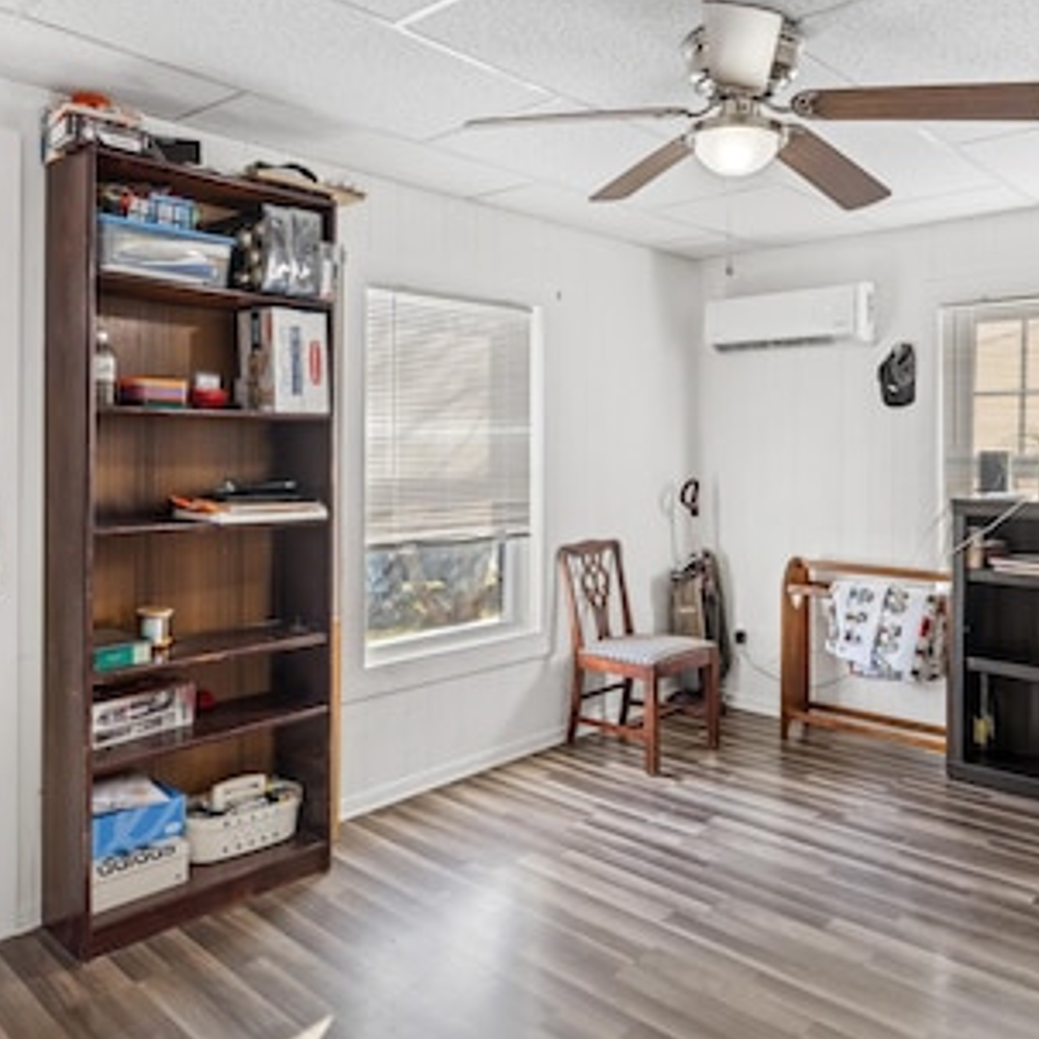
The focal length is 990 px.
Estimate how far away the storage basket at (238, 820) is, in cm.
317.4
